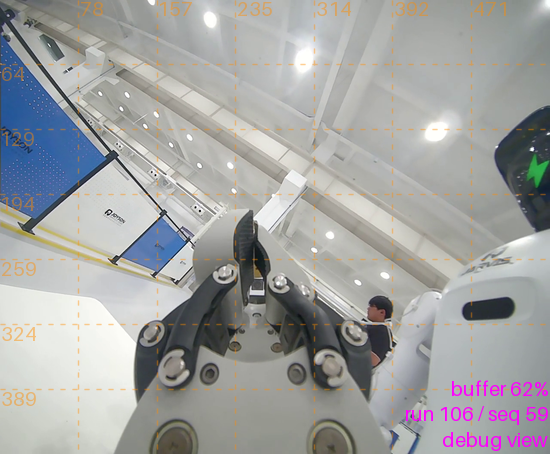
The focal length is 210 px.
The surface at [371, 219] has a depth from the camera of 467 cm.
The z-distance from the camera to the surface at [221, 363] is 7 cm.
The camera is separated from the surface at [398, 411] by 39 cm.
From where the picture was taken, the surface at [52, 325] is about 38 cm away.
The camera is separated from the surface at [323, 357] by 7 cm.
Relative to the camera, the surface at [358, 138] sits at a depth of 407 cm.
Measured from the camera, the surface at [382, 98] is 324 cm away.
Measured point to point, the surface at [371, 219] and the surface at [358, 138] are 181 cm apart.
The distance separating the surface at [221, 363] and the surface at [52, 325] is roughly 53 cm.
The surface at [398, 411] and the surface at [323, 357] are 53 cm apart.
